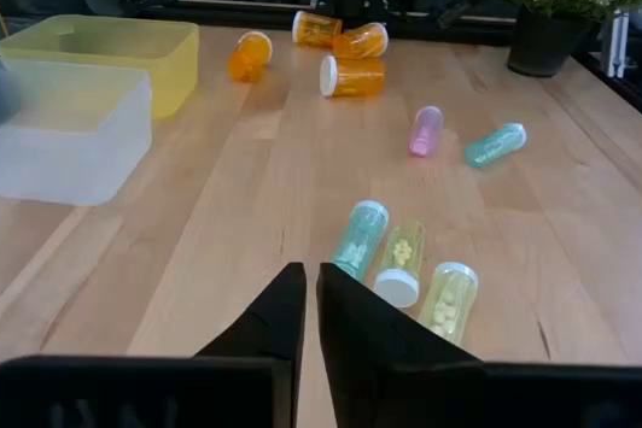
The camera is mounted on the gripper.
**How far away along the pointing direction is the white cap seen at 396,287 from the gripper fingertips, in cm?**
Close to 11.5 cm.

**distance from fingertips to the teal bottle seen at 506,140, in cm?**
Roughly 35.2 cm.

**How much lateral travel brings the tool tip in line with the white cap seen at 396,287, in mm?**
Looks like 64 mm to the right.

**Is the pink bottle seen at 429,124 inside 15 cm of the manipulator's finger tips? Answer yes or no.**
no

